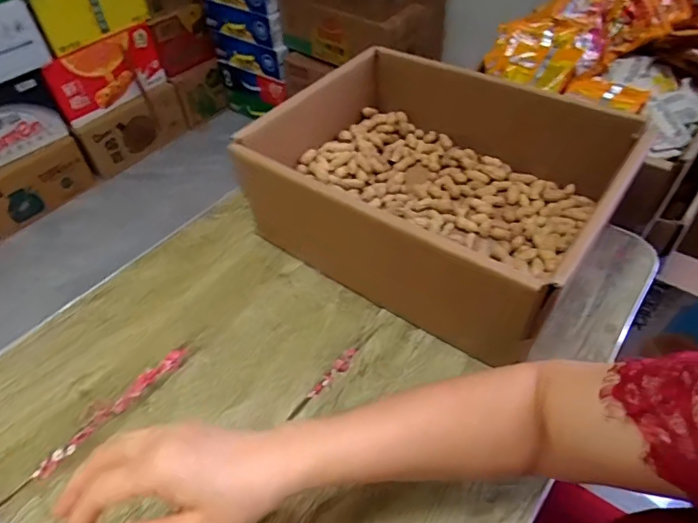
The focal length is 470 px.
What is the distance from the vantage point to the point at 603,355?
0.488 meters

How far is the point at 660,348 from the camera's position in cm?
107.0

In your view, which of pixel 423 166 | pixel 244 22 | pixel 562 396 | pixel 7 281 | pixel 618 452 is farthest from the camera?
pixel 244 22

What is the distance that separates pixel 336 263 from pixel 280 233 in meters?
0.090

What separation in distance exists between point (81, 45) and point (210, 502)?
70.75 inches

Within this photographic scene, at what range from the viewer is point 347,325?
54.0 cm

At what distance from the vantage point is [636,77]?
27.05 inches

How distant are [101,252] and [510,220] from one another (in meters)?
1.555

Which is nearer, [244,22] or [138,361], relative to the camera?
[138,361]

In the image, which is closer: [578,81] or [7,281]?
[578,81]

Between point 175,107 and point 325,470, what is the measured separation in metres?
1.996

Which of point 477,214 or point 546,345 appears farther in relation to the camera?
point 477,214

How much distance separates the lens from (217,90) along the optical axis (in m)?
2.059

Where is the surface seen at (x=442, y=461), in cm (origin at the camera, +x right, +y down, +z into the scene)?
(6.5, 14.1, 33.2)

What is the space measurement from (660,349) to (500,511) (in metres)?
0.881

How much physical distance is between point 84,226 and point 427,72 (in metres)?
1.570

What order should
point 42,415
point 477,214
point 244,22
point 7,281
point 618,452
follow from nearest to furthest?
point 618,452 < point 42,415 < point 477,214 < point 7,281 < point 244,22

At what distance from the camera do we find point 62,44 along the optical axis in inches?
61.74

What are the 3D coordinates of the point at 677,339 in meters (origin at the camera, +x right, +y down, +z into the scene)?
(0.733, 0.173, 1.053)

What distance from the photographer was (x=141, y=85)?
187.1cm

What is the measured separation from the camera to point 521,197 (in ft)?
2.034

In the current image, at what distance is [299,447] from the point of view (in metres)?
0.320

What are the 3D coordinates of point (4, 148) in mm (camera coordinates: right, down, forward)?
(-1165, -383, 1600)
